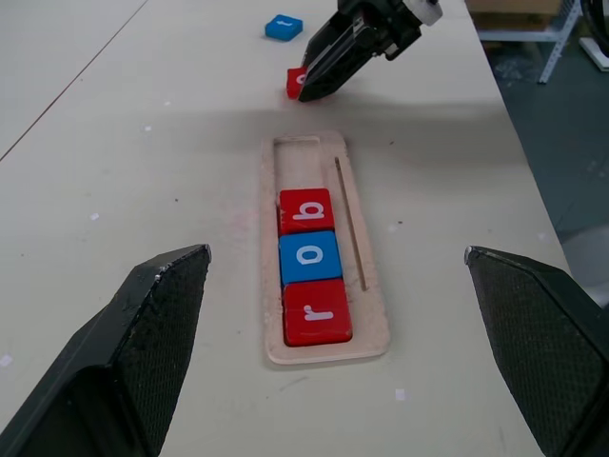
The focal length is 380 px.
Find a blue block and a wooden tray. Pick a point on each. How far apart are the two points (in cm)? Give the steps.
Blue block: pixel (309, 257), depth ≈ 19.8 cm
Wooden tray: pixel (314, 161), depth ≈ 25.3 cm
Gap across the image ≈ 6.1 cm
Depth gap = 25.3 - 19.8 = 5.5 cm
Total distance = sqrt(gap across the image^2 + depth gap^2) = sqrt(6.1^2 + 5.5^2) = 8.2 cm
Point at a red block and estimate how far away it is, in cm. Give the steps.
Location: (316, 308)
Edge pixels: (283, 316), (349, 309)
Span in pixels = sqrt((349 - 283)^2 + (316 - 309)^2) = 66 px
Physical span ≈ 3.1 cm
Distance from the camera = focal length * physical span / span in pixels = 380 * 3.1 / 66 = 17.8 cm
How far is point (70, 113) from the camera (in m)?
0.300
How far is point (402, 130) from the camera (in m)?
0.277
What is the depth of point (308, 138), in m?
0.267
